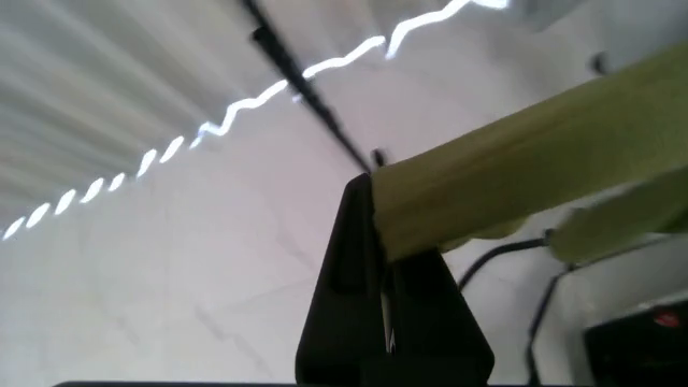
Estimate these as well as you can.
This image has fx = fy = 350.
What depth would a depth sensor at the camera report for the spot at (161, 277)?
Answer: 134 cm from the camera.
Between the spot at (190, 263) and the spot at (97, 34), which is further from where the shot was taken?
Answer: My answer is the spot at (190, 263).
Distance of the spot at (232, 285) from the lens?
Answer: Looks like 122 cm.
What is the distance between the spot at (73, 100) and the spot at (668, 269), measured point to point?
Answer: I get 172 cm.
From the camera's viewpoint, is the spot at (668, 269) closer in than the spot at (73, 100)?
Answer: Yes
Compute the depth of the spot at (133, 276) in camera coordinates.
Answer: Close to 140 cm.
